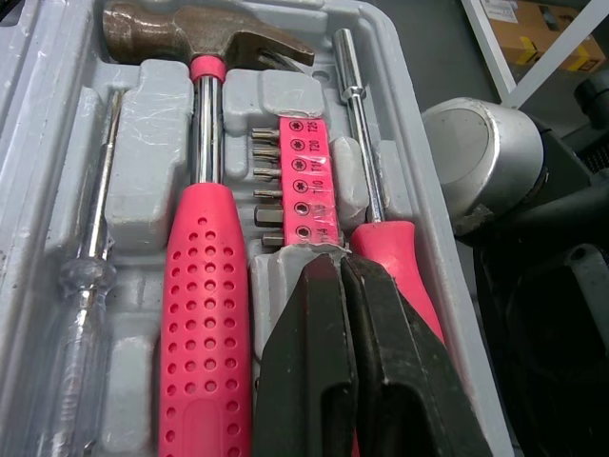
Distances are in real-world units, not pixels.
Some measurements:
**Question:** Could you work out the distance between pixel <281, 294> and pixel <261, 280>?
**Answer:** 0.007 metres

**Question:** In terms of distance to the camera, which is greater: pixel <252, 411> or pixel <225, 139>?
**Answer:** Pixel <225, 139>

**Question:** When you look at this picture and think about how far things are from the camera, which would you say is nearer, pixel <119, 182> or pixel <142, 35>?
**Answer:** Pixel <119, 182>

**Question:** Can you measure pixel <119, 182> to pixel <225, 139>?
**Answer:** 0.036 metres

